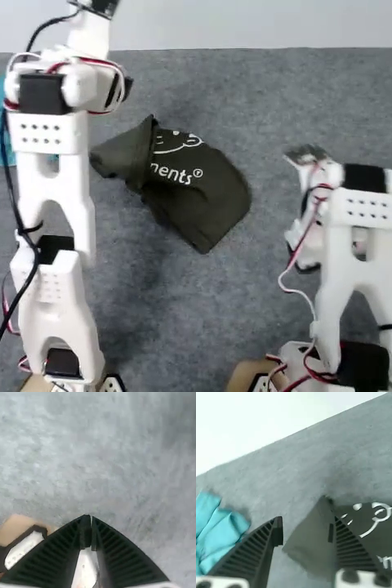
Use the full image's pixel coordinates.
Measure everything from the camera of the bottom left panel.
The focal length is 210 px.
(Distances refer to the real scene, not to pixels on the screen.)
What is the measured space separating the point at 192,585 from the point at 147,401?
22.8 cm

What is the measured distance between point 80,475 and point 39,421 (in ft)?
0.190

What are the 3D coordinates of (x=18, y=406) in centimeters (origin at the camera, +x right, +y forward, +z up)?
(-6.3, 17.2, 6.6)

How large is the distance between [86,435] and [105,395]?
0.115 feet

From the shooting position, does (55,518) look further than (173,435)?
Yes

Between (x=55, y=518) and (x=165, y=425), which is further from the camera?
(x=55, y=518)

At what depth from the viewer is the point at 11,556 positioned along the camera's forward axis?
0.800 feet

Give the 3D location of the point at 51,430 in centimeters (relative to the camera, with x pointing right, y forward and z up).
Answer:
(-3.9, 18.0, 5.0)

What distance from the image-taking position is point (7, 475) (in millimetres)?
207

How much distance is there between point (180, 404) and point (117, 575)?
13.3 cm

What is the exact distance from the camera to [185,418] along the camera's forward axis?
0.535 feet

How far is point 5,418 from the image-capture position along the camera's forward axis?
7.01 inches

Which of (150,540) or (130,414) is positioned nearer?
(130,414)

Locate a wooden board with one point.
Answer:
[11, 530]

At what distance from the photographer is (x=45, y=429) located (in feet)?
0.590

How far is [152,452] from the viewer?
0.180 m

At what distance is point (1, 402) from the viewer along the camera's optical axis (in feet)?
0.562

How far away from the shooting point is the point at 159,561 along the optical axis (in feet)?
0.817
